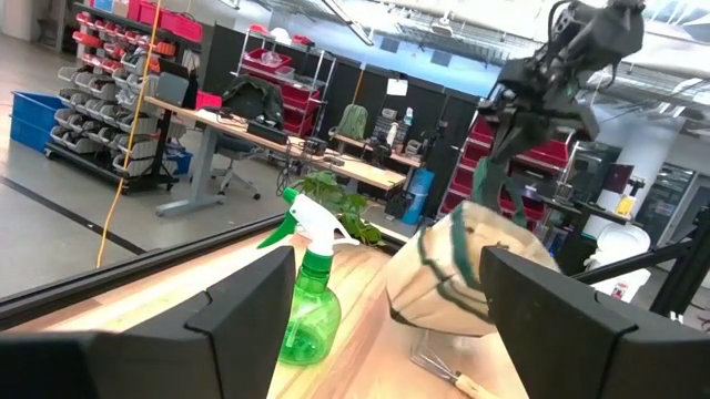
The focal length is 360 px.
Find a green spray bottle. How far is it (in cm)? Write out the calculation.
Position in the image: (314, 320)
Edge pixels: (281, 360), (319, 204)
Apparent size = sqrt((319 - 281)^2 + (360 - 204)^2) = 161 px
True size ≈ 16.5 cm
Depth = focal length * true size / apparent size = 360 * 16.5 / 161 = 36.9 cm
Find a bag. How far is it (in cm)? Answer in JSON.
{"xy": [351, 126], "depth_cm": 398.6}
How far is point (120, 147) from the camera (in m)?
2.749
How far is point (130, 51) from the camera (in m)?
2.773
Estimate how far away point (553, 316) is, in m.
0.073
